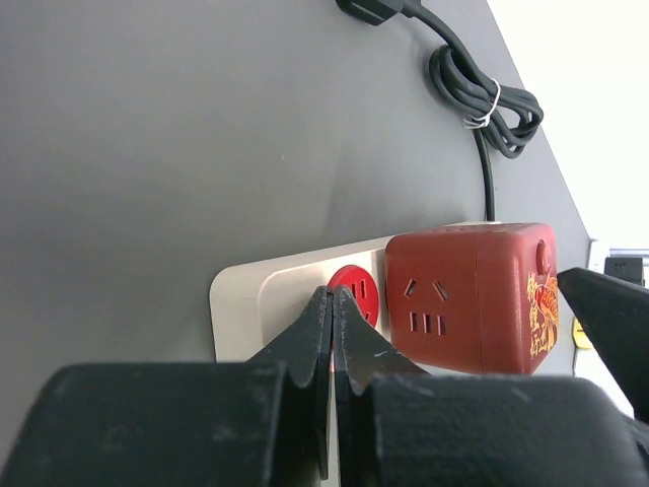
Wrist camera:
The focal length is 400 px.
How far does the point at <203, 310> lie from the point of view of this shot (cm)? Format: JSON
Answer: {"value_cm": 15.1}
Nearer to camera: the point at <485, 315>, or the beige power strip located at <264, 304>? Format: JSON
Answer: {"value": "beige power strip located at <264, 304>"}
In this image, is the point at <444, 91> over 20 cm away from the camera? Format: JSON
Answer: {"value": true}
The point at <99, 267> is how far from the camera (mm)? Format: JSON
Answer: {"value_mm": 125}
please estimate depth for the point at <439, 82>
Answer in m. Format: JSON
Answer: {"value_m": 0.273}
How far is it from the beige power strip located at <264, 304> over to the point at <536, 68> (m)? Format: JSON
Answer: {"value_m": 0.485}
